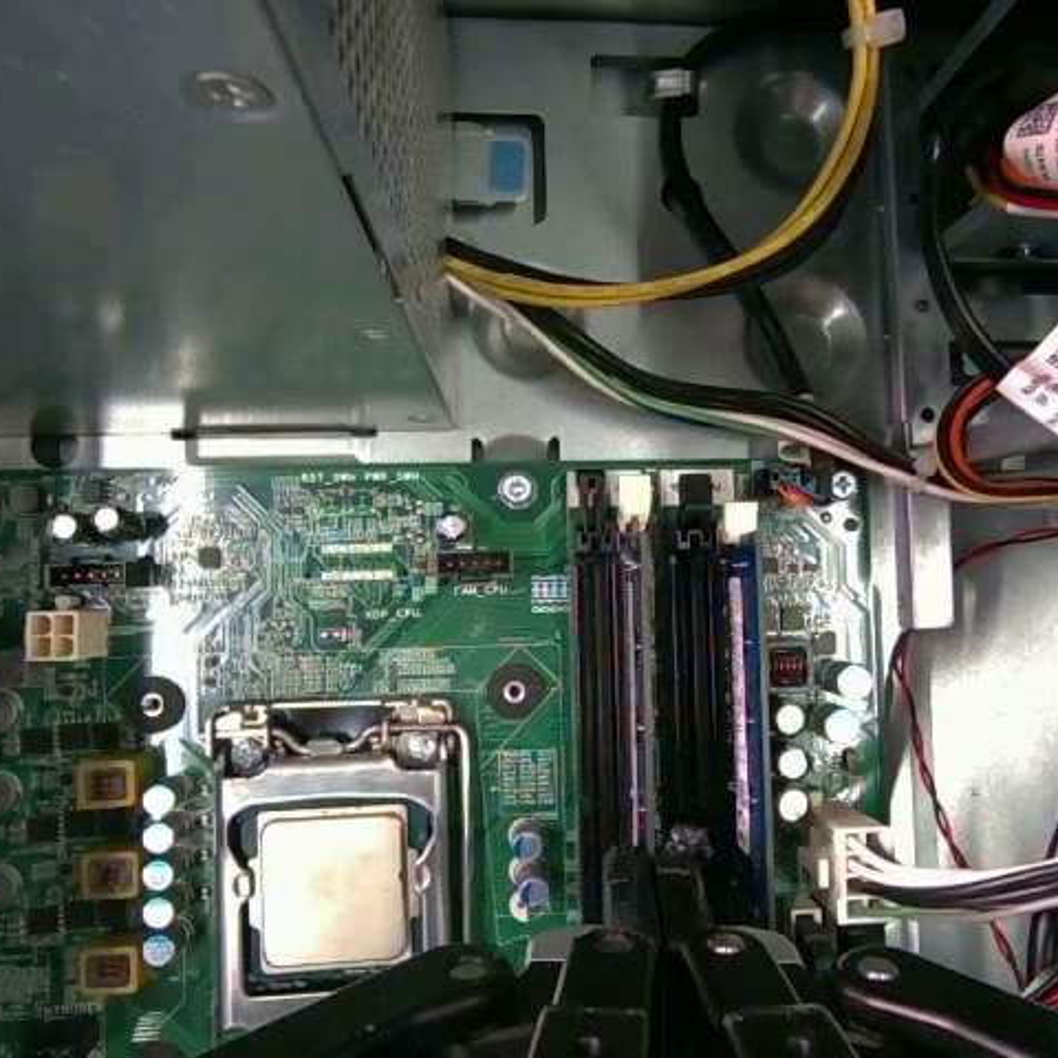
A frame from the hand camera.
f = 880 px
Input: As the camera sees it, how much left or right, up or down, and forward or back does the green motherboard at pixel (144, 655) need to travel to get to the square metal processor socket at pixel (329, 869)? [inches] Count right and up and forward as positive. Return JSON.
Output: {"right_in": 1.6, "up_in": -1.7, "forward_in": -0.2}
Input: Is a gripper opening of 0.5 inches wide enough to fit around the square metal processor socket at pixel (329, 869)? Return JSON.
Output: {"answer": false}
